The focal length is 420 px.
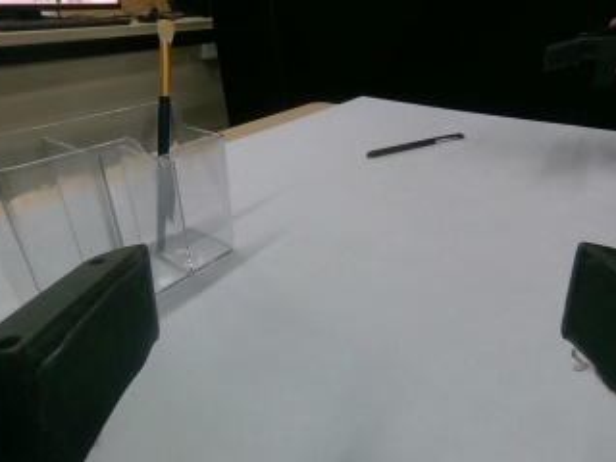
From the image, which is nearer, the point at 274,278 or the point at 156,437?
the point at 156,437

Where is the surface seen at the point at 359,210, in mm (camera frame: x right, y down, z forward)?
(45, -18, 366)

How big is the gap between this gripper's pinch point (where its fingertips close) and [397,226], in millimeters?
237

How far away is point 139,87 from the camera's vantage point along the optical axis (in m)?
1.66

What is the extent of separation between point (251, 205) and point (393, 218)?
12.7 cm

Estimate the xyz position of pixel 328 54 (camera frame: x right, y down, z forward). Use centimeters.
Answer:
(7.5, -65.0, 153.5)

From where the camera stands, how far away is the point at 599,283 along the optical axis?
7.8 centimetres

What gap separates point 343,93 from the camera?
1.56 meters

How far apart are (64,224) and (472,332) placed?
222mm

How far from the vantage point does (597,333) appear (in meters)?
0.08

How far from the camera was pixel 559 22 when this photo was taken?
1031 millimetres

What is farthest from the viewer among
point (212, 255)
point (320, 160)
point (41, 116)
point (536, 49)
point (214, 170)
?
point (41, 116)

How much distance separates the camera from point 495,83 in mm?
1191

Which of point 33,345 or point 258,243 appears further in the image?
point 258,243

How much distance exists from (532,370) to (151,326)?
198mm

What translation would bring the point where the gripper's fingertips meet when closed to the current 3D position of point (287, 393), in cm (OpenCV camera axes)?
(-2.2, 7.1, 8.7)

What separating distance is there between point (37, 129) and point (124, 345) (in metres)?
0.21

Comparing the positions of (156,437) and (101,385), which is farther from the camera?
(156,437)

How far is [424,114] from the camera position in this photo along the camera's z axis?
640mm

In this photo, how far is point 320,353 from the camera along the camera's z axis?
222mm

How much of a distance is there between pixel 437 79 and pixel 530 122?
78.2cm

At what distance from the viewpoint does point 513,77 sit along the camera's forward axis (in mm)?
1153

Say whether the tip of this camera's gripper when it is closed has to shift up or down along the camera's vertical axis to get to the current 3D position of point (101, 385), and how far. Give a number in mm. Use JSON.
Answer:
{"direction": "down", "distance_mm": 18}

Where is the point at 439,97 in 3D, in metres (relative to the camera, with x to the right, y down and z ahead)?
(0.421, -0.427, 1.318)

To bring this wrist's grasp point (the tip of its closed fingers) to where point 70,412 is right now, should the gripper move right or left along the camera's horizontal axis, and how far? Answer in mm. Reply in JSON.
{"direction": "left", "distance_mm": 47}

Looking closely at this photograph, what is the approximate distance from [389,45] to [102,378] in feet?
4.83

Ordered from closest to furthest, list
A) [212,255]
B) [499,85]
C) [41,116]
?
[212,255], [499,85], [41,116]
